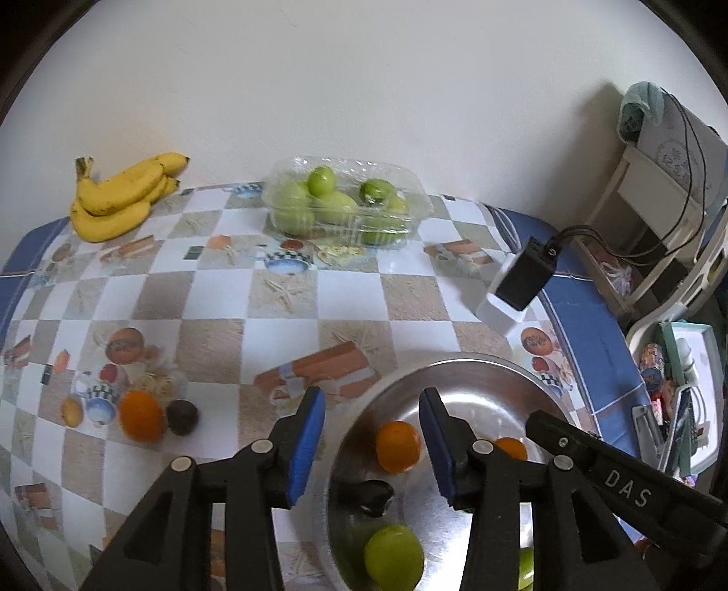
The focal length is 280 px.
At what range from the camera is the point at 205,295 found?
0.239m

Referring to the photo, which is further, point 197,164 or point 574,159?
point 574,159

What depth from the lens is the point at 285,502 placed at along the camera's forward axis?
64 mm

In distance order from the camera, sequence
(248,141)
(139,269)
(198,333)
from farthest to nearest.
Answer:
(248,141)
(139,269)
(198,333)

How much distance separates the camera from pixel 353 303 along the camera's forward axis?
0.878ft

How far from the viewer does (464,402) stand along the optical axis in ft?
0.734

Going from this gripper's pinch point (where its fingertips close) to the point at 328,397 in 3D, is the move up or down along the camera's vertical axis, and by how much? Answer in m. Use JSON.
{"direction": "down", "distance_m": 0.025}

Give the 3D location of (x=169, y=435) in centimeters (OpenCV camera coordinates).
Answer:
(-15.5, 9.0, 16.4)

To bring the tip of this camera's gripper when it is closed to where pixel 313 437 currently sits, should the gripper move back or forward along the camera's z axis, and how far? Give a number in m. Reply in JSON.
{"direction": "back", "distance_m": 0.037}

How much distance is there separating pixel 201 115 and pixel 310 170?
0.196 metres

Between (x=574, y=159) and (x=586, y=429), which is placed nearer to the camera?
(x=586, y=429)

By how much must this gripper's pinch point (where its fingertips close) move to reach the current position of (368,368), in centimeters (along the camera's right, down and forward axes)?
(0.0, 0.6, 10.1)

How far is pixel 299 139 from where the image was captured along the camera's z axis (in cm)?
33.4

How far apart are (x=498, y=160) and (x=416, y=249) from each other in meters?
0.254

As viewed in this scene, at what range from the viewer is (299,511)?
0.157 meters

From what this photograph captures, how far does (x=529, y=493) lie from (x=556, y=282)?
404 millimetres

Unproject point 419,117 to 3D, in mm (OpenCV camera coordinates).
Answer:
(74, -297, 325)

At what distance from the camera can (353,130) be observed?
1.100 feet

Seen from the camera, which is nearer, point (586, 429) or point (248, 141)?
point (586, 429)

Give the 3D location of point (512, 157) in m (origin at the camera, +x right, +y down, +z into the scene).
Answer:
(0.249, -0.282, 0.378)

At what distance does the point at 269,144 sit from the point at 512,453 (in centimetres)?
46.6

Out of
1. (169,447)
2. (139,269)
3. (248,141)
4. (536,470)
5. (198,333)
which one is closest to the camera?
(536,470)

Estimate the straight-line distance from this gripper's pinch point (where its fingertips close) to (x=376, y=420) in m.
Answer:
0.070

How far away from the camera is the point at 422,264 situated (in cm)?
31.7

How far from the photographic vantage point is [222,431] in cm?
17.8
